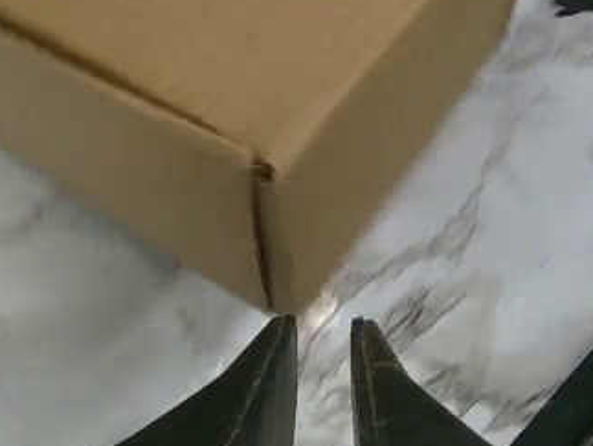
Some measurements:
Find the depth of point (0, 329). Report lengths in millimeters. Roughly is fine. 192
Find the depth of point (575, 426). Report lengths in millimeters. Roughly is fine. 272
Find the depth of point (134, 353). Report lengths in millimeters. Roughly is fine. 205
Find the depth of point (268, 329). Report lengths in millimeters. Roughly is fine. 140
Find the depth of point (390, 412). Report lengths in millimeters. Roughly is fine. 94
